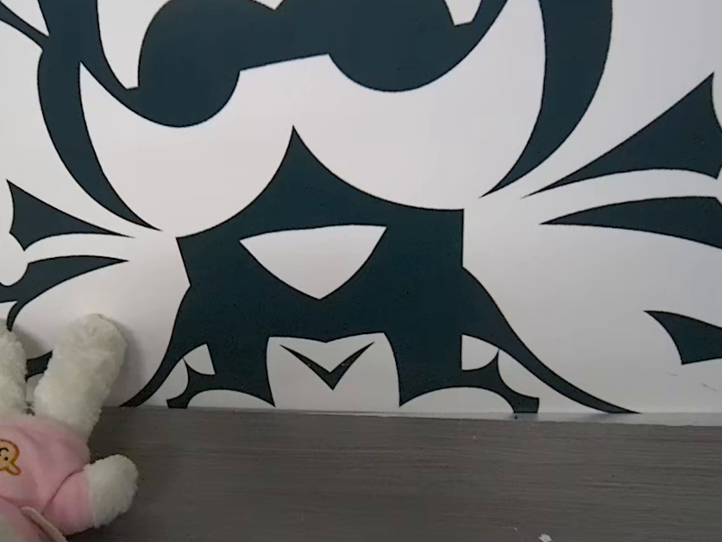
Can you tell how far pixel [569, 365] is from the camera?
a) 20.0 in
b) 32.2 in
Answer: a) 20.0 in
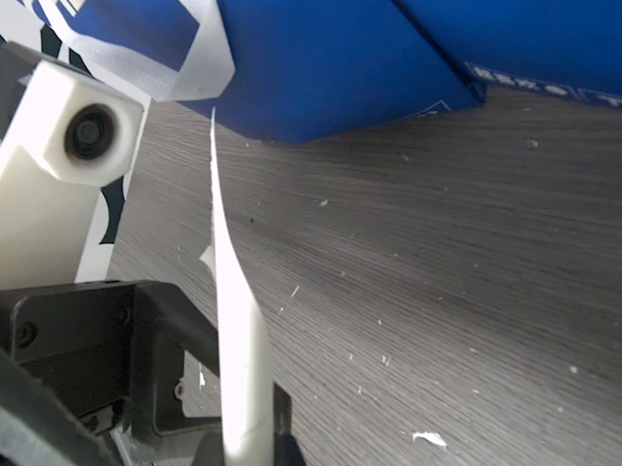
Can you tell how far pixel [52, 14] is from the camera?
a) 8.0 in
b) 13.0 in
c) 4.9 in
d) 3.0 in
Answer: a) 8.0 in
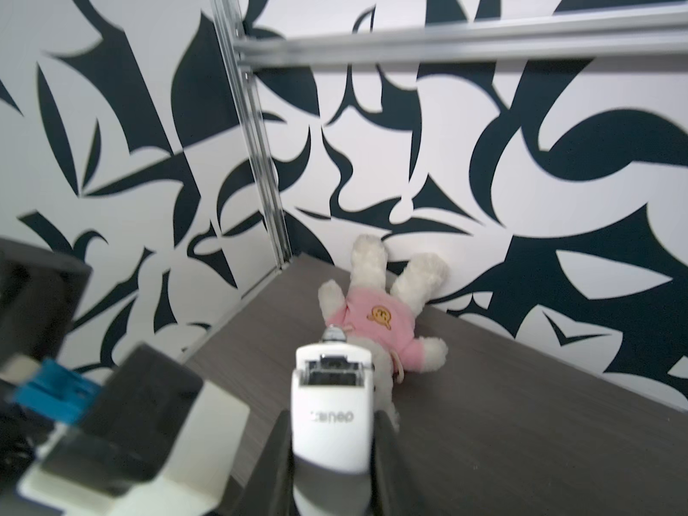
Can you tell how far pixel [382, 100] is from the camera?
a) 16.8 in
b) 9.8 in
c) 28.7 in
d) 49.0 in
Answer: a) 16.8 in
